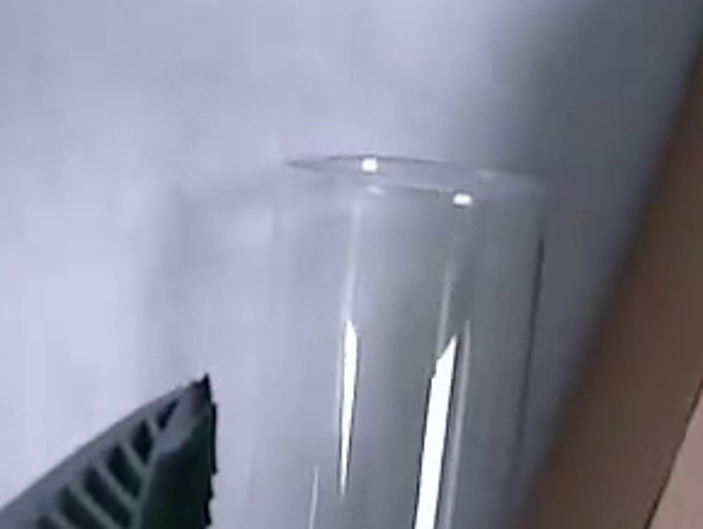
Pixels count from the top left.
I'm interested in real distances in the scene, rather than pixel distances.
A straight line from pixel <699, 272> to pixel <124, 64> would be 9.9 centimetres long.
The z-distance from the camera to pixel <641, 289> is 18.5 centimetres.
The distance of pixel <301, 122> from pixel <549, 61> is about 4.5 centimetres.
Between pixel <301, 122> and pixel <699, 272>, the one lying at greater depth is pixel <301, 122>.
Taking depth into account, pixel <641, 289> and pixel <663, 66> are 4.1 centimetres apart.
